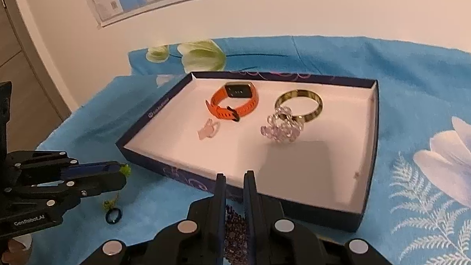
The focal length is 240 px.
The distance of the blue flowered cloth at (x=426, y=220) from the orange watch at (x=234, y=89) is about 29 cm.
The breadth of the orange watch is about 7 cm.
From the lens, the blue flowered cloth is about 14 cm away.
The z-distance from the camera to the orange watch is 35 cm.
